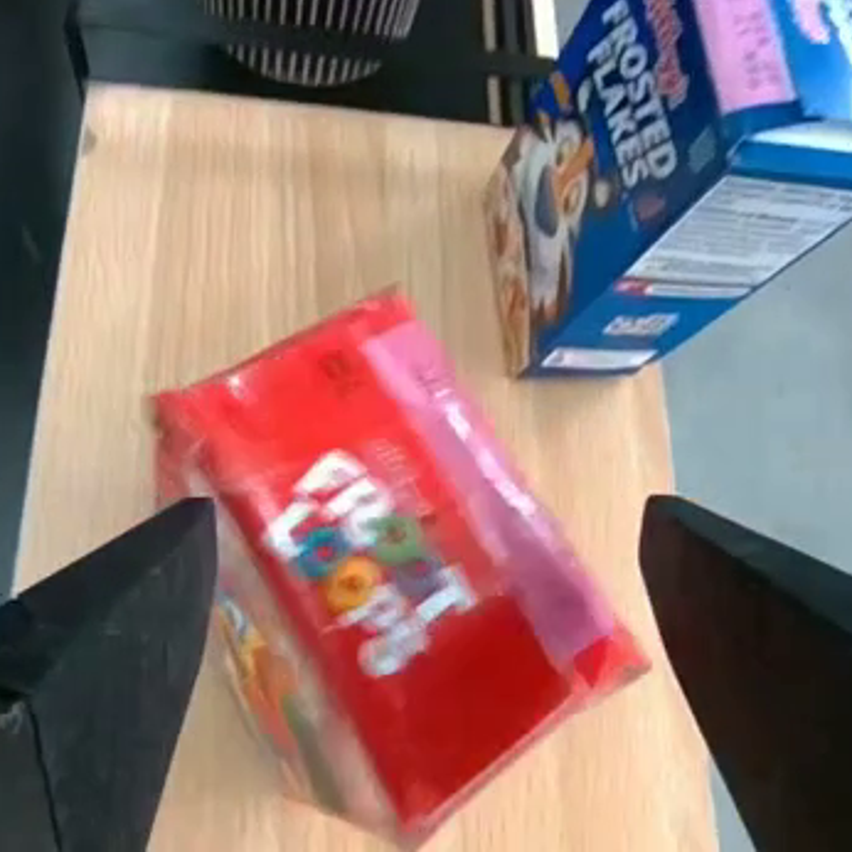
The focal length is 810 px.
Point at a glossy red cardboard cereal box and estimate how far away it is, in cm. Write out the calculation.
Pixel: (417, 629)
Opposite edges: (235, 370), (496, 767)
Span in pixels = √((496 - 235)² + (767 - 370)²) = 475 px
True span ≈ 6.7 cm
Depth = focal length × true span / span in pixels = 810 × 6.7 / 475 = 11.4 cm
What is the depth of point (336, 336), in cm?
12.8
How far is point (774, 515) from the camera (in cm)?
135.6
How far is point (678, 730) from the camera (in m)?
0.24
